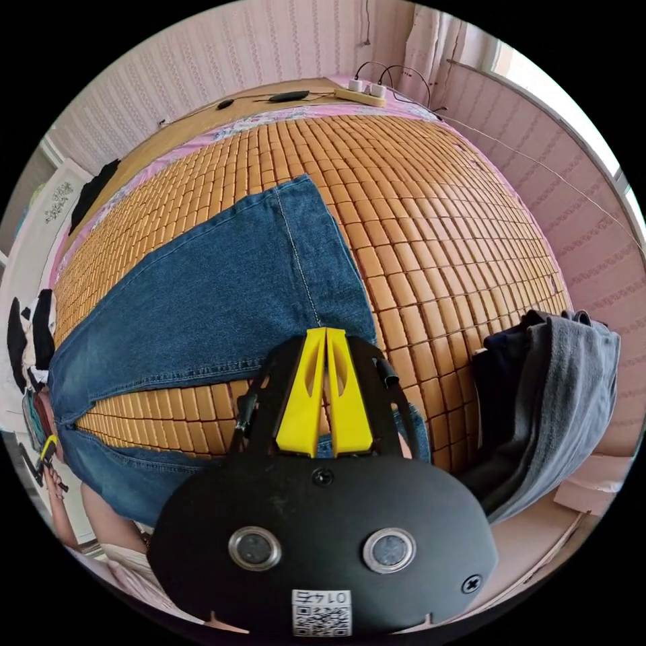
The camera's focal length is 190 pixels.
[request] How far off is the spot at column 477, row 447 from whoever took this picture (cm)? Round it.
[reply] 15 cm.
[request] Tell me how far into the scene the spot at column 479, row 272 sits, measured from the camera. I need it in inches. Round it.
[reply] 8 in.
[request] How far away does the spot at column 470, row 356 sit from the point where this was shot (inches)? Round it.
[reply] 7 in.
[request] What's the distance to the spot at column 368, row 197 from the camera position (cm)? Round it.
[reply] 22 cm.
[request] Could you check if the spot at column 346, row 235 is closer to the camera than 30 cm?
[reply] Yes.
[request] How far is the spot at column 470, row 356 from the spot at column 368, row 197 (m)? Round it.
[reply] 0.24 m.
